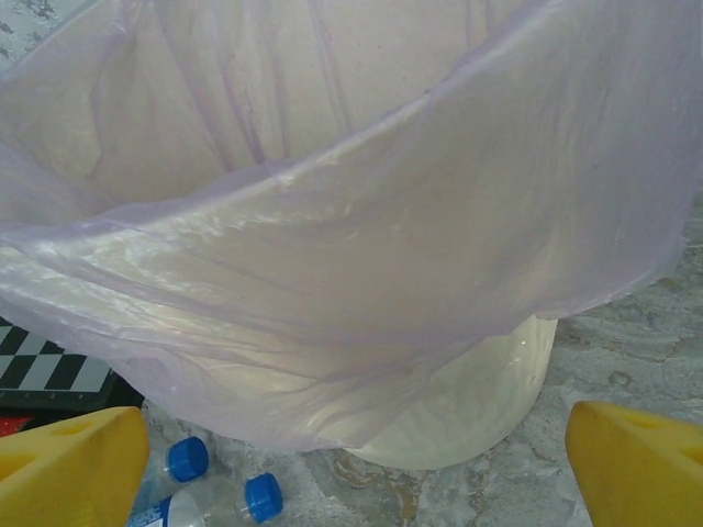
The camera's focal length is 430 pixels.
Depth comparison between the spot at pixel 105,406 and the spot at pixel 115,259: which is farther?
the spot at pixel 105,406

Find the depth of the spot at pixel 374,101.
I'd estimate 32.4 centimeters.

The spot at pixel 109,179 is it farther from camera than the spot at pixel 24,477?
yes

Need depth of the spot at pixel 678,441 from the camera.
Its depth is about 7.1 centimeters.

Distance of the spot at pixel 235,210 from the lens?
The camera is 7.8 centimeters from the spot at pixel 235,210.

How far is the spot at pixel 109,179 to the spot at pixel 115,259?
About 18.6 centimeters.

